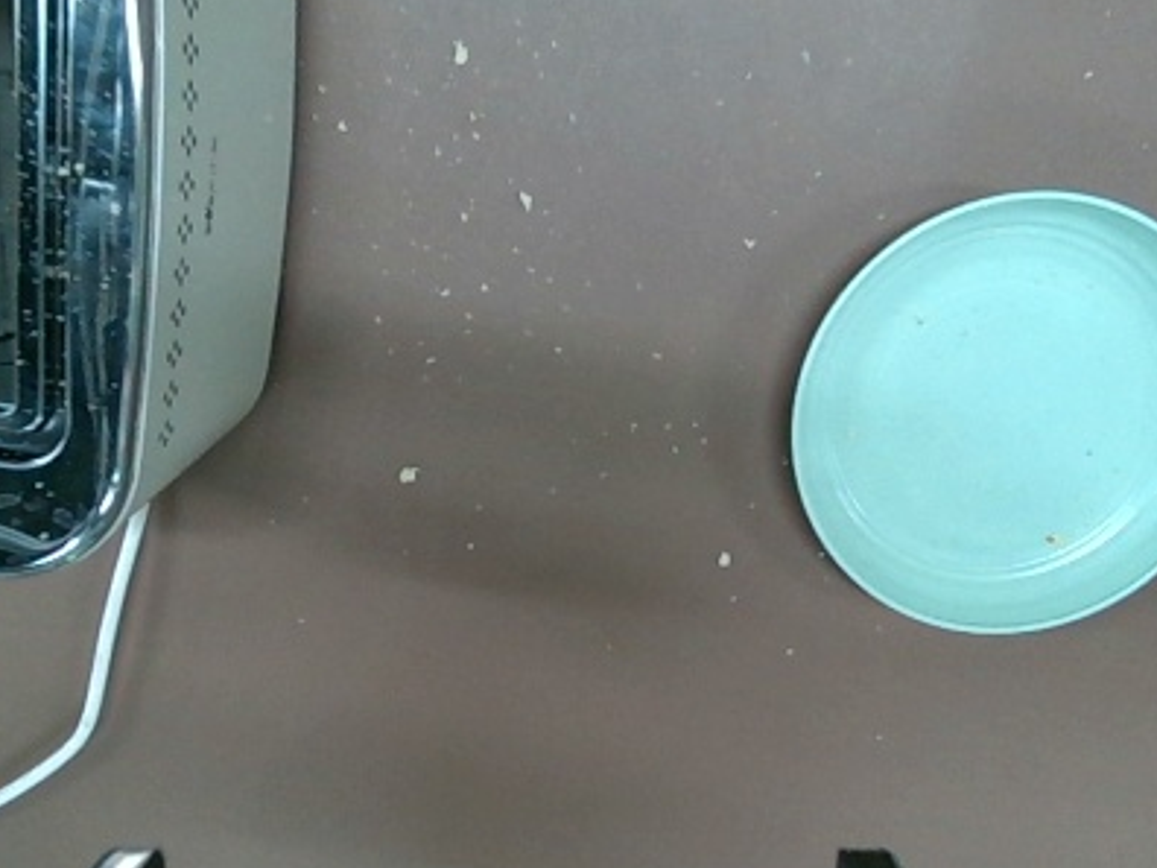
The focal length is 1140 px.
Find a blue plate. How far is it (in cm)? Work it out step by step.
Position in the image: (1024, 390)
Edges: (1019, 194), (1019, 629)
Apparent span = 629 − 194 = 435 px
True span ≈ 19.9 cm
Depth = focal length × true span / apparent span = 1140 × 19.9 / 435 = 52.2 cm
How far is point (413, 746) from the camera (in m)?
0.558
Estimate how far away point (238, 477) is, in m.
0.519
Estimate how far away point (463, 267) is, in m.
0.493
